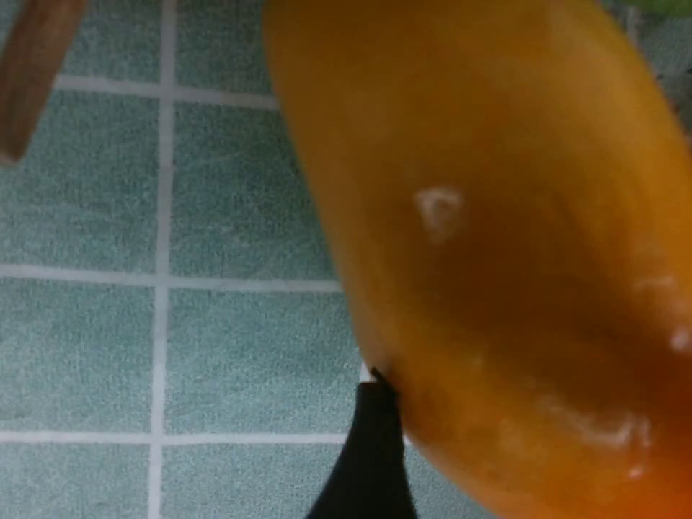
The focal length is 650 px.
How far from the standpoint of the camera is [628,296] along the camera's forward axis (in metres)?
0.097

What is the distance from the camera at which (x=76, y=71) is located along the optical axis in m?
0.130

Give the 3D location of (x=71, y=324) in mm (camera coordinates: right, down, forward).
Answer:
(-62, 15, 145)

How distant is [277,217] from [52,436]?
0.244ft

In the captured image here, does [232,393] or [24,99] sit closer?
[24,99]

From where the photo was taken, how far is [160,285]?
5.71 inches

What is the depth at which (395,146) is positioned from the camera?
0.324 feet

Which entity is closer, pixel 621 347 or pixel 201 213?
pixel 621 347

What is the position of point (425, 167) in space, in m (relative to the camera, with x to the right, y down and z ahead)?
(0.012, -0.014, 0.098)

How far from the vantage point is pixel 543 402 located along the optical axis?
3.85 inches

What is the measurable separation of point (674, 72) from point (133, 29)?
116mm

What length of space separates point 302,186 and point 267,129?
14 mm

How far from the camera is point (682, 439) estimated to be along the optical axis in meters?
0.099

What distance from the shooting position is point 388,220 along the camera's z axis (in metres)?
0.102

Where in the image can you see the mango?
(499,252)

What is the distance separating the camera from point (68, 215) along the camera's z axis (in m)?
0.138

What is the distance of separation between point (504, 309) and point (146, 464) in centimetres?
10.1

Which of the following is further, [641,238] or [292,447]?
[292,447]
